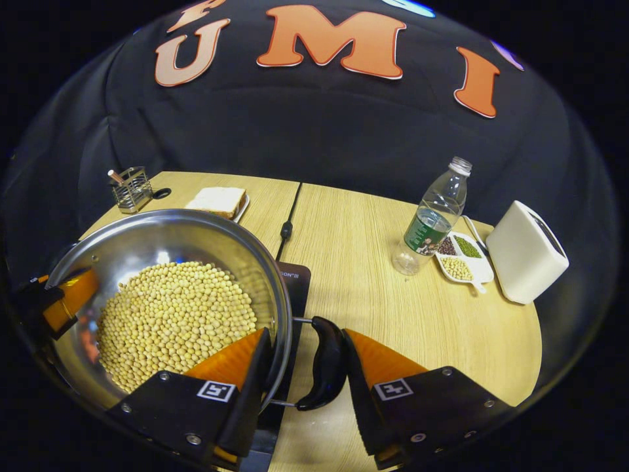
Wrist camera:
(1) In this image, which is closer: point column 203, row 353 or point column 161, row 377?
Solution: point column 161, row 377
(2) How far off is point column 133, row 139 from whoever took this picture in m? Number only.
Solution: 0.419
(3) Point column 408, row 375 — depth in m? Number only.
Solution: 0.068
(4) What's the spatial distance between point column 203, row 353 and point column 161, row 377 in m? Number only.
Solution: 0.089
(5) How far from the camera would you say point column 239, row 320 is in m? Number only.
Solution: 0.165
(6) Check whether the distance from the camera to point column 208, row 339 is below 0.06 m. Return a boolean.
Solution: false
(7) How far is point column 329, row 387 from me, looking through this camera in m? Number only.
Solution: 0.089
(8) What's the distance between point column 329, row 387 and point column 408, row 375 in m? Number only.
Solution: 0.046
